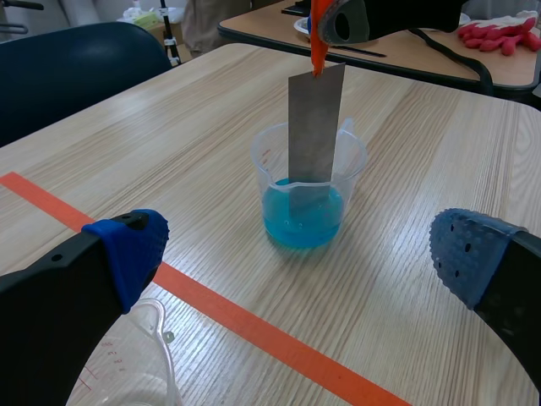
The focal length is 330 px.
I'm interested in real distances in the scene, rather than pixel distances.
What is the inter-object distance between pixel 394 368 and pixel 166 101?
48.0 centimetres

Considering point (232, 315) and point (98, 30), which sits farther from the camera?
point (98, 30)

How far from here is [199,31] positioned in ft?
3.646

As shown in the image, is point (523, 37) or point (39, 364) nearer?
point (39, 364)

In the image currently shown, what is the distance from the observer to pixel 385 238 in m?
0.314

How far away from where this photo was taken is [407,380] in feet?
0.726

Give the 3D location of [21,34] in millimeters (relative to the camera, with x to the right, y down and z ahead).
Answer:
(-1291, -900, 1689)

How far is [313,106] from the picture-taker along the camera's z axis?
0.732 feet

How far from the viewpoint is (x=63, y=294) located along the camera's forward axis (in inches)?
2.76

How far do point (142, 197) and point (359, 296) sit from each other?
0.243 meters

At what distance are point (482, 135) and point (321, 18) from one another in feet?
1.210

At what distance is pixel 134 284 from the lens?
0.312 feet

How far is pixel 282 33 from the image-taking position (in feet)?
2.528

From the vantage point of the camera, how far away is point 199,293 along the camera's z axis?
0.270 m

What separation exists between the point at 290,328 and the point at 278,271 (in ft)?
0.172

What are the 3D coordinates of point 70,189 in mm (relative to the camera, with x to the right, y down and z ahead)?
(-224, -22, 364)

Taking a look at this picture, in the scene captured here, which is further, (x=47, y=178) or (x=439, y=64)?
(x=439, y=64)

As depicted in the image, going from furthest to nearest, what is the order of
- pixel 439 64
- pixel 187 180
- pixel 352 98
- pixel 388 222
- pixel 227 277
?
1. pixel 439 64
2. pixel 352 98
3. pixel 187 180
4. pixel 388 222
5. pixel 227 277

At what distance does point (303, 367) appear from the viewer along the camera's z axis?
22.7 cm

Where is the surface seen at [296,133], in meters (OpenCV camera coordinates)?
(0.017, -0.054, 0.237)

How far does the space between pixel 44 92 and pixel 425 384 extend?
0.624 metres

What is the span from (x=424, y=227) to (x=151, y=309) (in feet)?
0.853

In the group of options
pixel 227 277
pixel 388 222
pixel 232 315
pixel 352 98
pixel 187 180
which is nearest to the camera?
pixel 232 315
